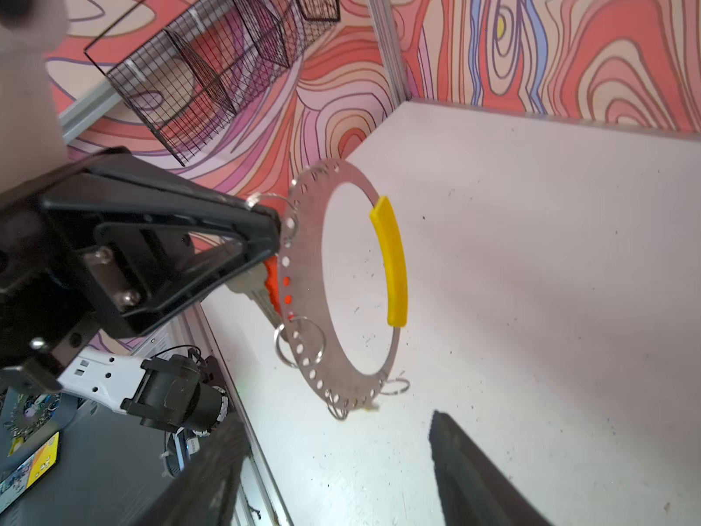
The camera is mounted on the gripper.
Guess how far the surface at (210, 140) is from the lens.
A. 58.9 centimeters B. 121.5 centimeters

A

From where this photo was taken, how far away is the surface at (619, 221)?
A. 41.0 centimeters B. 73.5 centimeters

A

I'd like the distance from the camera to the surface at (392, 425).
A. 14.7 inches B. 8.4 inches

A

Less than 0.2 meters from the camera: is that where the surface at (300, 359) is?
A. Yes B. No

A

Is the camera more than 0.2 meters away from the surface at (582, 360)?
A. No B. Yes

B

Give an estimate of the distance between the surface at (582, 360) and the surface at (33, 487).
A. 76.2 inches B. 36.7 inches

B

